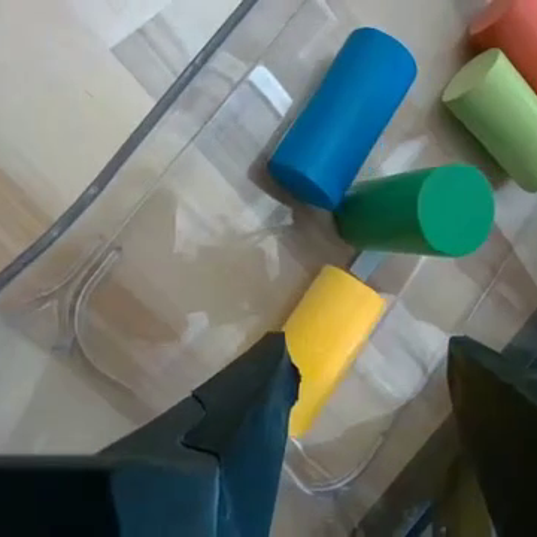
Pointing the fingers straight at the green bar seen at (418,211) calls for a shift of 2 centimeters right and 2 centimeters up.
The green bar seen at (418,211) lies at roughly 14 centimeters from the camera.
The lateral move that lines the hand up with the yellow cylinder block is 1 centimeter left.
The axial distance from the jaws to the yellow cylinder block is 7 centimeters.
